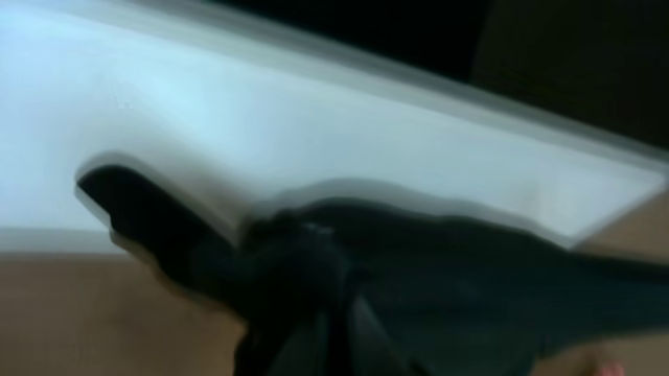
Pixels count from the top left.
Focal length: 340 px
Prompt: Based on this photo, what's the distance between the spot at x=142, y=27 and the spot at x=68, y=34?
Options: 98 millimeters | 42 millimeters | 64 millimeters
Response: 64 millimeters

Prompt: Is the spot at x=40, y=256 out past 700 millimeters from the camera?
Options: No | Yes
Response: No

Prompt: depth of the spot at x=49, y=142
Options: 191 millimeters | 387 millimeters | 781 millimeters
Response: 387 millimeters

